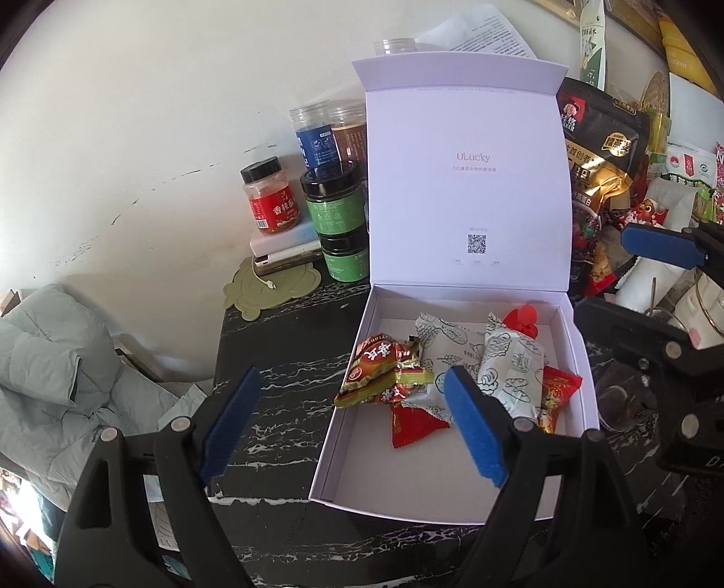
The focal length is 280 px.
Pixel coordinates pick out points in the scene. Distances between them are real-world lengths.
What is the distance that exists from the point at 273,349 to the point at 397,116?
0.312 meters

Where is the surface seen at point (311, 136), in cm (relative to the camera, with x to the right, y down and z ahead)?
(-5.5, -20.7, 33.2)

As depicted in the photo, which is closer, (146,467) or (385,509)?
(146,467)

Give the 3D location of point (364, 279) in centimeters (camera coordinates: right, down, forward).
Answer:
(1.6, -1.5, 39.6)

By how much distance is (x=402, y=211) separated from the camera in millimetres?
274

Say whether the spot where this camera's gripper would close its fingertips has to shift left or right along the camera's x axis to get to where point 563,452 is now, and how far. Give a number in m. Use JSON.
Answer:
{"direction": "right", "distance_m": 0.062}

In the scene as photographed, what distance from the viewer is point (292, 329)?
0.354 meters

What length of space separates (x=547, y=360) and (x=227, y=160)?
50.8cm

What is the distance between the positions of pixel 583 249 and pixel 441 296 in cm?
20.9

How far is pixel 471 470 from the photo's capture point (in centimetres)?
18.9

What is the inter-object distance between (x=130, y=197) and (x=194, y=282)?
0.727ft

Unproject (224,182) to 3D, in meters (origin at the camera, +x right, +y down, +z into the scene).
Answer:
(-0.210, -0.175, 0.397)

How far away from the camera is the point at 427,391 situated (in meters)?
0.206

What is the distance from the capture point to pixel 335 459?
0.651 ft

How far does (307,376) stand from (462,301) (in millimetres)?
190

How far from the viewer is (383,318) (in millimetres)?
331

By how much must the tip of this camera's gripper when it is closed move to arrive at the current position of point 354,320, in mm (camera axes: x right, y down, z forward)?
(2, 3, 216)

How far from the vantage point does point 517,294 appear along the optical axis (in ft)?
0.844

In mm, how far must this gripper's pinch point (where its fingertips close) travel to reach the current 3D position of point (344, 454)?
143

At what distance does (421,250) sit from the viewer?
277mm

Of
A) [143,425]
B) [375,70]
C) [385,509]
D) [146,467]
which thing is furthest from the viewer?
[143,425]

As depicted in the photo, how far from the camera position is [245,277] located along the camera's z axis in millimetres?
452

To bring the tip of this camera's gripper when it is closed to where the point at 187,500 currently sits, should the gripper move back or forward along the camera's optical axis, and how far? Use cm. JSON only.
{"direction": "back", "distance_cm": 9.0}

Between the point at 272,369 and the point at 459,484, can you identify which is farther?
the point at 272,369

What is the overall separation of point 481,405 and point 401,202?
232 mm

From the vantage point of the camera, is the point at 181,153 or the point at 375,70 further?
the point at 181,153

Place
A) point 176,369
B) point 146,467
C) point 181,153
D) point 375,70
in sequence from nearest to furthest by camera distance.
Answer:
point 146,467, point 375,70, point 181,153, point 176,369
